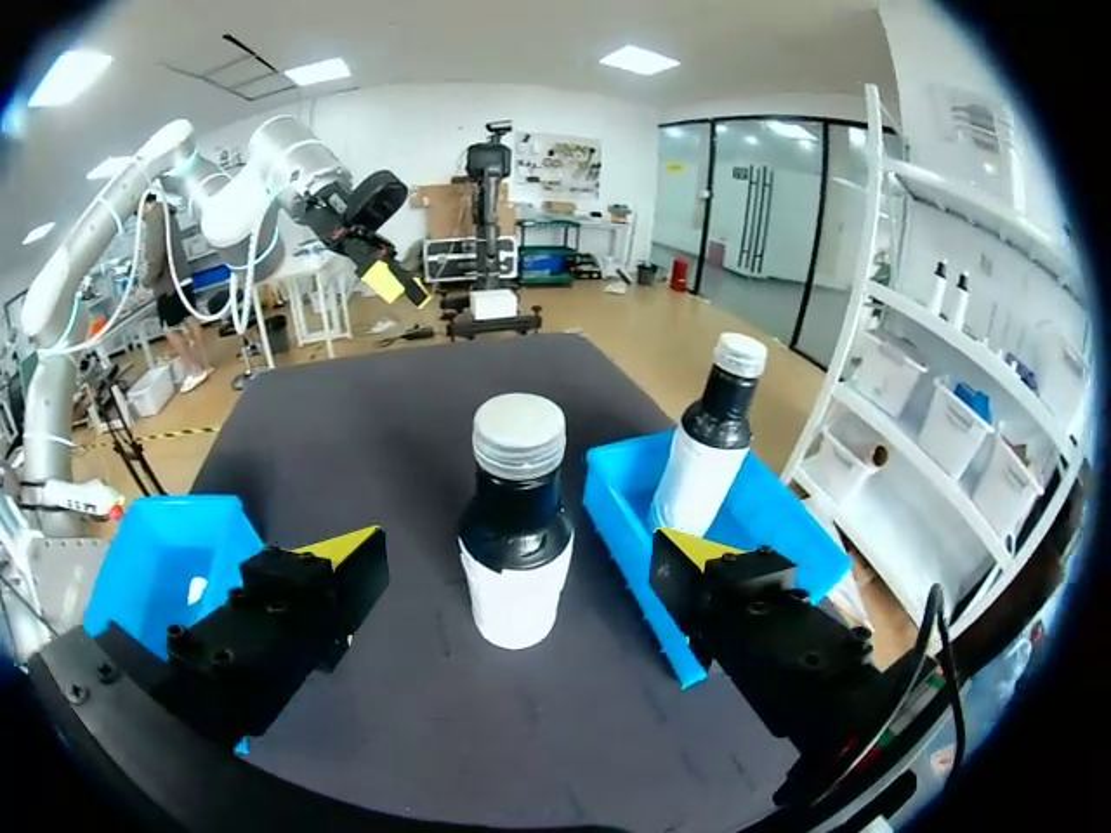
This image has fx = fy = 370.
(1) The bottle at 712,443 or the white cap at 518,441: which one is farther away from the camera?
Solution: the bottle
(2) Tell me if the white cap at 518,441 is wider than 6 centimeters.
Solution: no
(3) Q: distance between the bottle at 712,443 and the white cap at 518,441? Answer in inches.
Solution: 6.9 inches
